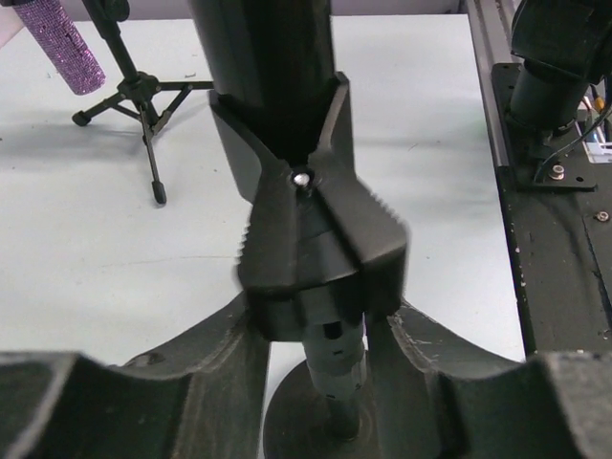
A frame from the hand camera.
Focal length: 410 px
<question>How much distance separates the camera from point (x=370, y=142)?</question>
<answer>17.2 in.</answer>
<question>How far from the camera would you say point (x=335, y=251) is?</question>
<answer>3.5 in.</answer>
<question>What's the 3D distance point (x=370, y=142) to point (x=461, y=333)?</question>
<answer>8.7 in.</answer>
